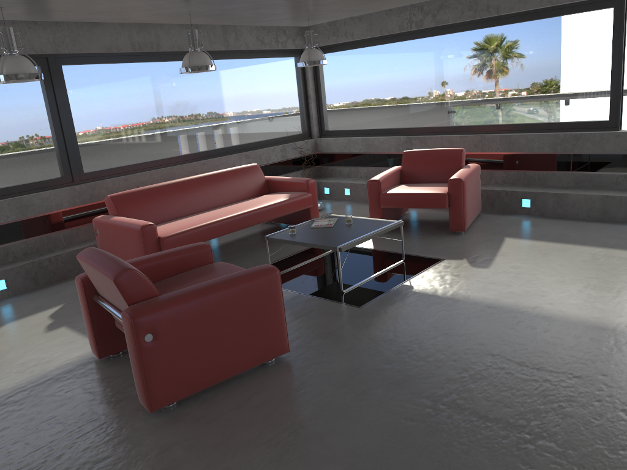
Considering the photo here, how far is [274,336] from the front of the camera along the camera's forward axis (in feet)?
12.0

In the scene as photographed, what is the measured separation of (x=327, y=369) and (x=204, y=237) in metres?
2.69

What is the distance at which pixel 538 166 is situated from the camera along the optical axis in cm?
698

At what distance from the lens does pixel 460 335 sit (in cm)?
384

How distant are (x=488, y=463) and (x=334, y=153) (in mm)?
7098

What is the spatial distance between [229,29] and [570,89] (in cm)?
466

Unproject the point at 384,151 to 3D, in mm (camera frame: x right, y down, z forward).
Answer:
(1118, -1310, 8508)

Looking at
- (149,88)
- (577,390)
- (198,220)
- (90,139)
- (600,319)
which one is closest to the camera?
(577,390)

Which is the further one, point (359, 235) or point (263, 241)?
point (263, 241)

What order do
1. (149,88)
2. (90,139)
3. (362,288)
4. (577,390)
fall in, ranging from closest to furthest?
(577,390) → (362,288) → (90,139) → (149,88)

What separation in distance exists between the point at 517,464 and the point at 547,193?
477 centimetres

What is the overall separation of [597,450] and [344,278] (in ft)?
9.63

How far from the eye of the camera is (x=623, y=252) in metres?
5.17

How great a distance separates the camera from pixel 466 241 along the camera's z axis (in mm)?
6008

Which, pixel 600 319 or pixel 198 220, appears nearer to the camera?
pixel 600 319

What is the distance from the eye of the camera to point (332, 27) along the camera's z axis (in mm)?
8569

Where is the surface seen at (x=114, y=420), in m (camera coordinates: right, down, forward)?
(-1.19, 1.10, 3.24)

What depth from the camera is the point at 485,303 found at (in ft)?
14.3

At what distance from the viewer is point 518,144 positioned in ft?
23.2

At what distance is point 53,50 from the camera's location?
608 centimetres

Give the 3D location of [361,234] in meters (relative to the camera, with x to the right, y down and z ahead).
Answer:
(0.45, 0.00, 5.11)

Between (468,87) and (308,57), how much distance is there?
2.35m

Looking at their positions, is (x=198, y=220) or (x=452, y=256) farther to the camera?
(x=198, y=220)
